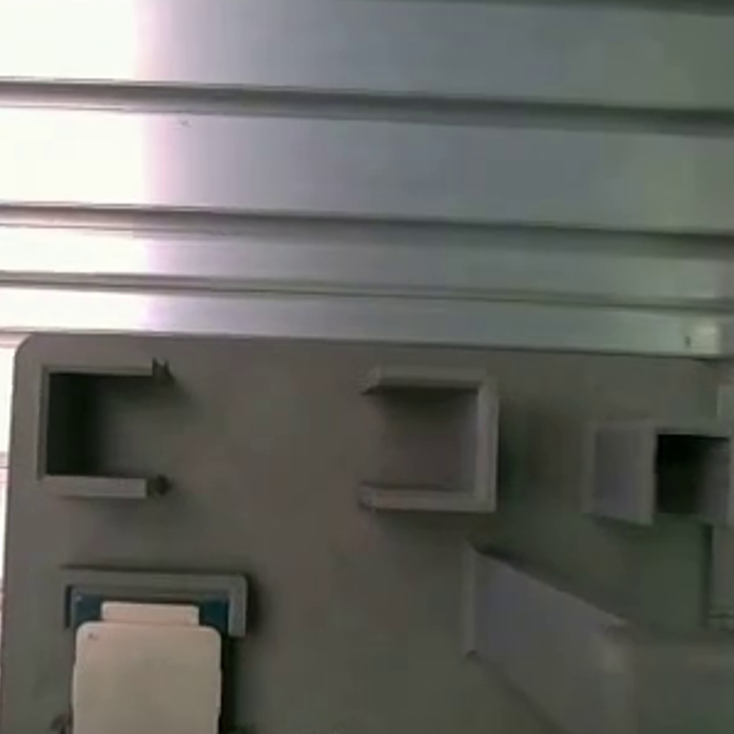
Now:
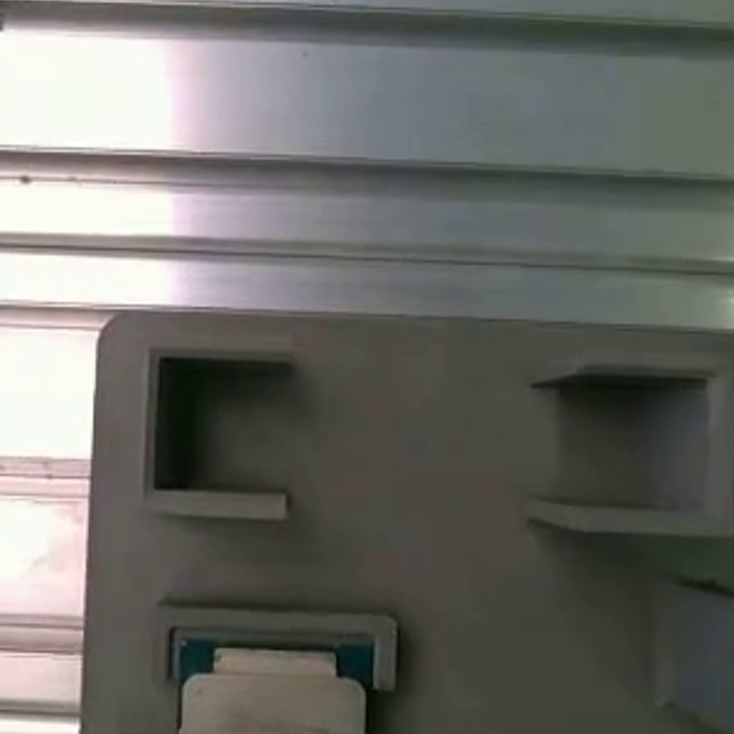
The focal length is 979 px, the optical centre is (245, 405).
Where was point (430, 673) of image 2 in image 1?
[282, 626]
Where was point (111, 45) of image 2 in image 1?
[29, 115]
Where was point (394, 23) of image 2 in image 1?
[259, 97]
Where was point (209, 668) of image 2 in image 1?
[98, 618]
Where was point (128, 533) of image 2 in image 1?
[39, 512]
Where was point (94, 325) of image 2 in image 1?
[13, 343]
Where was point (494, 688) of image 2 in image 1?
[334, 638]
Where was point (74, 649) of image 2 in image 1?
out of view
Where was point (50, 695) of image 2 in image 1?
out of view
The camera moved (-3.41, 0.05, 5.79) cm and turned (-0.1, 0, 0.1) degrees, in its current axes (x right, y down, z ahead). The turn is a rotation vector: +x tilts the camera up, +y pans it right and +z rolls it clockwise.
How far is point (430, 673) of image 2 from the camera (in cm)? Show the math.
Match in image 1: (282, 626)
Lens distortion: small
Without the rotation = (282, 626) rotated by (0.1, 0, -0.1) degrees = (282, 624)
Shift in x = 282 - 430 = -148 px
Pixels from centre = 282 - 245 = 37 px
Depth = (focal length × move right - pixels from centre × move ahead) / shift = (979 × (-3.41) - 37 × 5.79) / (-148) = (-3338.39 - 214.23) / (-148) = -3552.62 / (-148) = 24.0 cm
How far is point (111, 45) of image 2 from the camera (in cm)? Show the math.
Match in image 1: (29, 115)
Lens distortion: small
Without the rotation = (29, 115) rotated by (0.1, 0, -0.1) degrees = (28, 114)
Shift in x = 28 - 111 = -83 px
Pixels from centre = 28 - 245 = -217 px
Depth = (focal length × move right - pixels from centre × move ahead) / shift = (979 × (-3.41) - (-217) × 5.79) / (-83) = (-3338.39 - (-1256.43)) / (-83) = -2081.96 / (-83) = 25.1 cm
